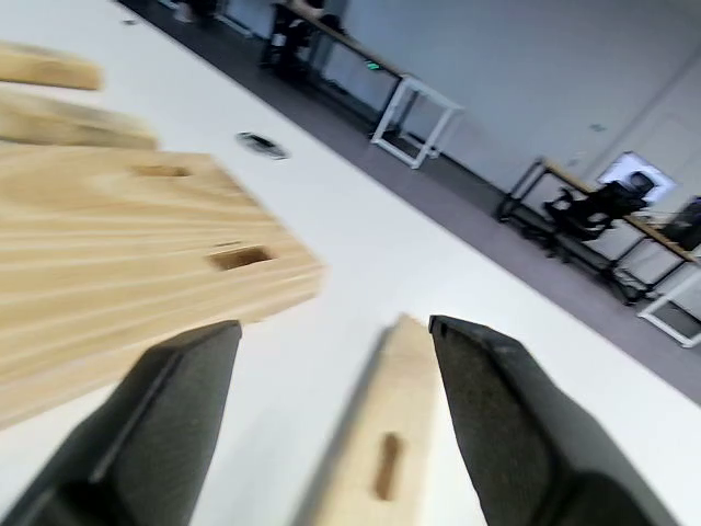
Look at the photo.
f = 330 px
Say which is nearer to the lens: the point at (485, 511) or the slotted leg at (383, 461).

The point at (485, 511), I think.

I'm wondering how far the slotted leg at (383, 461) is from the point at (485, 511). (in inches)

Approximately 3 in.

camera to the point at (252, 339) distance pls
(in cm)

Somewhere near 18 cm.

